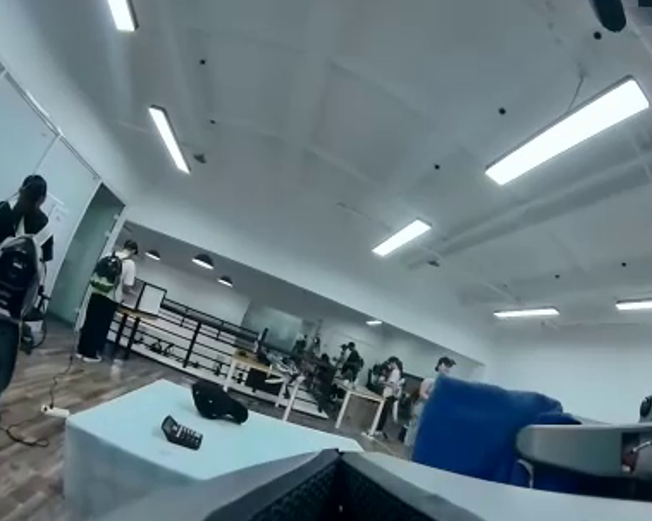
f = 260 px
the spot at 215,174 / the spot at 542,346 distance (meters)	7.074
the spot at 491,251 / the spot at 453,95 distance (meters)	2.457
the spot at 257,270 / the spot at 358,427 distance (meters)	3.455
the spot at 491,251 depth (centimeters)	366.6
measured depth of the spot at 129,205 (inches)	163.8
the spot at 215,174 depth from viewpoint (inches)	183.3
